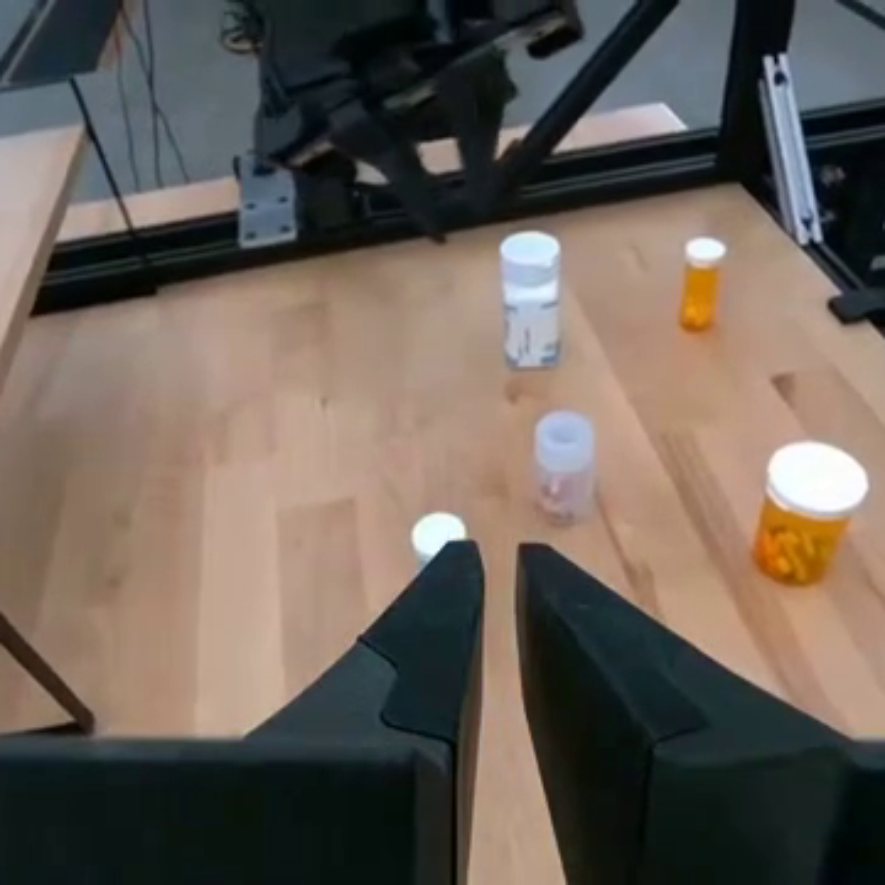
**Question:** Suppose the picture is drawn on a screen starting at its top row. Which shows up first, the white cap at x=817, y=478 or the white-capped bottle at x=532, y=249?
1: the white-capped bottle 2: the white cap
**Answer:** 1

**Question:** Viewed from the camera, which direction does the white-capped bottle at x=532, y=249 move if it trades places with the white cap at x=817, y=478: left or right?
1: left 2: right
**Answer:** 2

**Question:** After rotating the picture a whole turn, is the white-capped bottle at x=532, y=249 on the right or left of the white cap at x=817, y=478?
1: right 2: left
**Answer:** 2

